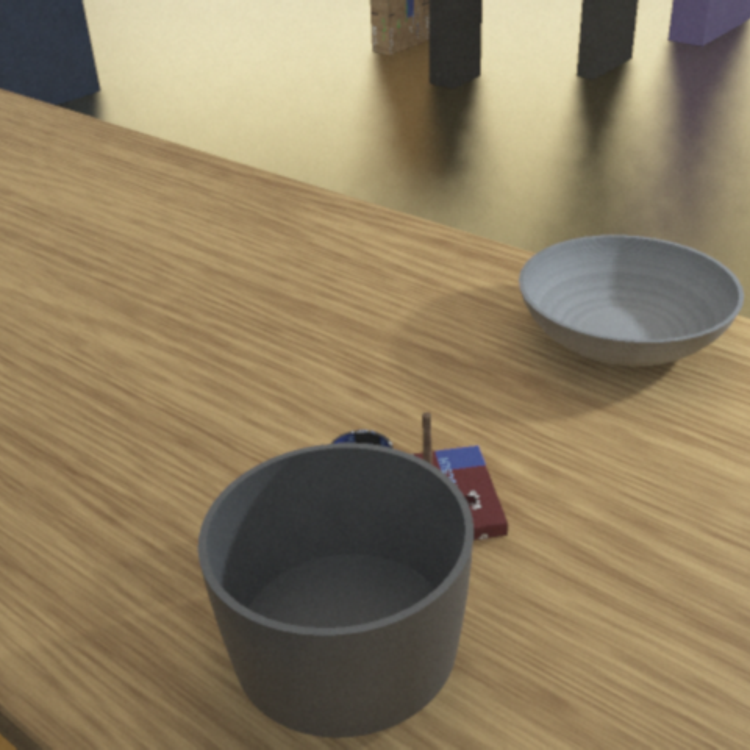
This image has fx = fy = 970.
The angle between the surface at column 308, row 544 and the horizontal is 83°.
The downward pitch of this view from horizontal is 34°.
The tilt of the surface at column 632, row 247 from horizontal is 70°.
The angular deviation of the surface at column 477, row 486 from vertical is 90°.
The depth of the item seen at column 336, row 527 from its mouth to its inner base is 0.066 meters.
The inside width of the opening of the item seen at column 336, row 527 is 0.112 meters.
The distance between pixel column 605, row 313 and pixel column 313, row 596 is 0.334 meters.
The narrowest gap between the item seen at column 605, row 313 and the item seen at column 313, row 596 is 0.192 meters.
